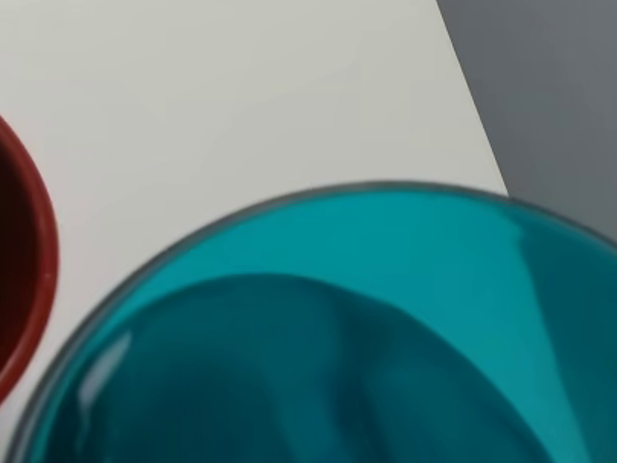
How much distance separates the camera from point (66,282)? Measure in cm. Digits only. 27.5
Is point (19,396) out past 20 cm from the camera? yep
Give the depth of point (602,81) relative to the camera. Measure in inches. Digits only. 18.2
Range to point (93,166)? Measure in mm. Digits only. 289
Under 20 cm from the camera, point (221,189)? nope
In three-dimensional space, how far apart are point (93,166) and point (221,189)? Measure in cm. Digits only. 4.3
